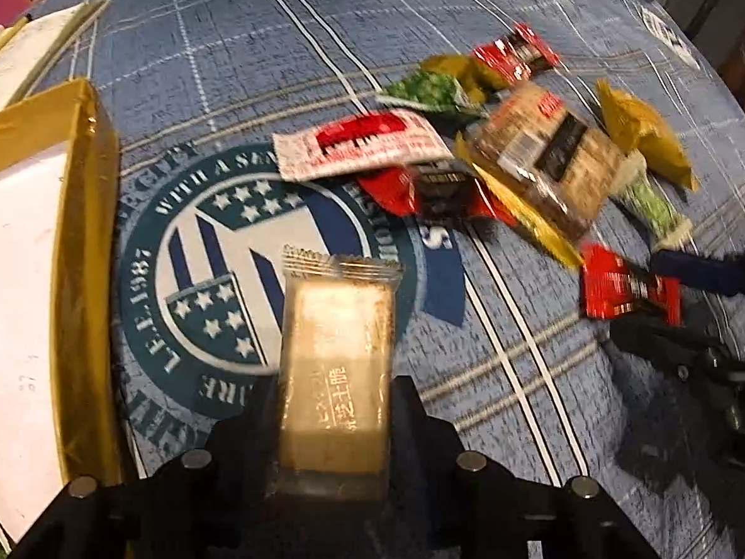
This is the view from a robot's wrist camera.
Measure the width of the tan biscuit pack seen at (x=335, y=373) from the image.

1.3 in

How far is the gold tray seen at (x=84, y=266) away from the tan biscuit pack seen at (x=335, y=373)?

3.6 in

